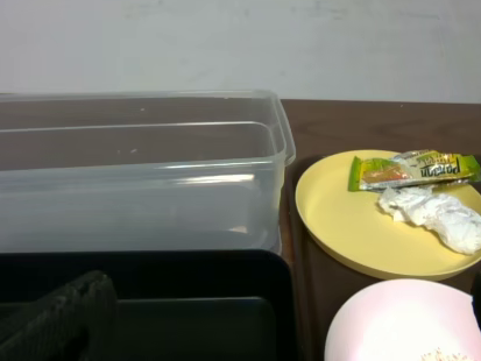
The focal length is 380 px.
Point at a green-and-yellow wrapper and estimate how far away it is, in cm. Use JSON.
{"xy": [419, 167], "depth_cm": 40.8}
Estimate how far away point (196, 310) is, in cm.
27.3
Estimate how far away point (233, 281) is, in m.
0.281
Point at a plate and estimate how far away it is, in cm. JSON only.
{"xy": [390, 249], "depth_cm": 33.1}
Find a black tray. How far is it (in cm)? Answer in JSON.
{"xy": [204, 301], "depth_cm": 28.0}
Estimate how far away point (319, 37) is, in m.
0.562
